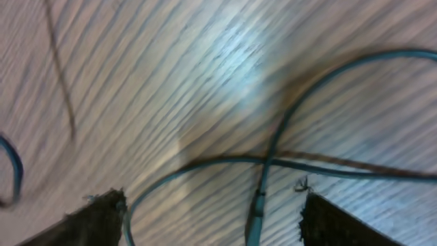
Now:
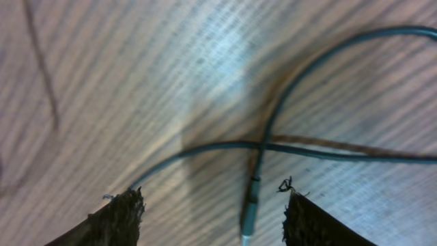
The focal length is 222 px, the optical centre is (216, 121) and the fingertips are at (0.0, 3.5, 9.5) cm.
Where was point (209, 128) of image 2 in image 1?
[216, 142]
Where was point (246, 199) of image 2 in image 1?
[251, 212]
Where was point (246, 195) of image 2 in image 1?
[251, 208]
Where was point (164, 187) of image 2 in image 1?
[172, 197]
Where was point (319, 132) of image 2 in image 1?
[323, 149]
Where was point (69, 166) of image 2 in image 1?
[85, 174]
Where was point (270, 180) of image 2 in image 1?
[276, 194]
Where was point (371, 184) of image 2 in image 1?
[377, 202]
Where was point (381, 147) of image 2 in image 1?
[386, 165]
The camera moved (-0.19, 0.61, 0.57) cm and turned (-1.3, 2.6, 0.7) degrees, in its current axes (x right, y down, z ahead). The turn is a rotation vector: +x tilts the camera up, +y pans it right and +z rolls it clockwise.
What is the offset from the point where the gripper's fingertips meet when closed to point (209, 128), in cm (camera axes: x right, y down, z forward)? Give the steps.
Same point in image 1: (216, 142)
Lens distortion: small
With the camera's turn undone = (216, 142) rotated by (1.3, -2.6, -0.7) degrees = (206, 137)
Disparity in y = 137 - 128 = 9 px, too small to triangulate
Depth by eye ≈ 13.6 cm
Right of the camera = (x - centre x) · depth / focal length = (209 - 216) · 13.6 / 222 = -0.4 cm
Down from the camera = (y - centre y) · depth / focal length = (128 - 121) · 13.6 / 222 = 0.4 cm
From the fingertips = (right, down, depth) - fingertips = (-0.4, 0.4, 13.6) - (0.0, 3.5, 9.5) = (-0.4, -3.1, 4.1) cm
Between the fingers? no
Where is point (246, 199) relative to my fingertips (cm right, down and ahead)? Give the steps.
Same point in image 1: (251, 212)
Lens distortion: small
With the camera's turn undone = (251, 212) rotated by (1.3, -2.6, -0.7) degrees = (242, 205)
Disparity in y = 205 - 199 = 6 px, too small to triangulate
Depth by eye ≈ 14.3 cm
Right of the camera = (x - centre x) · depth / focal length = (246 - 216) · 14.3 / 222 = 1.9 cm
Down from the camera = (y - centre y) · depth / focal length = (199 - 121) · 14.3 / 222 = 5.0 cm
From the fingertips = (right, down, depth) - fingertips = (1.9, 5.0, 14.3) - (0.0, 3.5, 9.5) = (1.9, 1.5, 4.8) cm
Between the fingers? no
